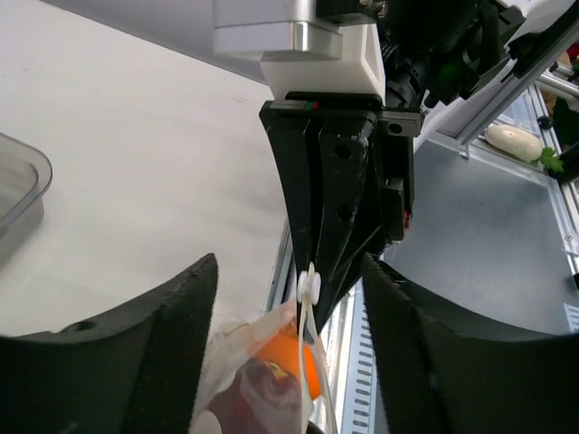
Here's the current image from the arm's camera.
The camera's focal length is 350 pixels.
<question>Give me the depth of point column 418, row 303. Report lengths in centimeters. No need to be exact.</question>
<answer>10</answer>
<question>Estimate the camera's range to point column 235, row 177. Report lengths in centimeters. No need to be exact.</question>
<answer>52</answer>
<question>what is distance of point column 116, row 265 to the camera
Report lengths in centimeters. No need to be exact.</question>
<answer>41</answer>
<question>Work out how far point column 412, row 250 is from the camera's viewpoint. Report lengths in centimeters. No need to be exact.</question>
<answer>55</answer>
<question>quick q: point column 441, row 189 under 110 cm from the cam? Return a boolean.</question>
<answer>True</answer>
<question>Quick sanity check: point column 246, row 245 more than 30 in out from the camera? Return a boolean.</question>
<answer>False</answer>
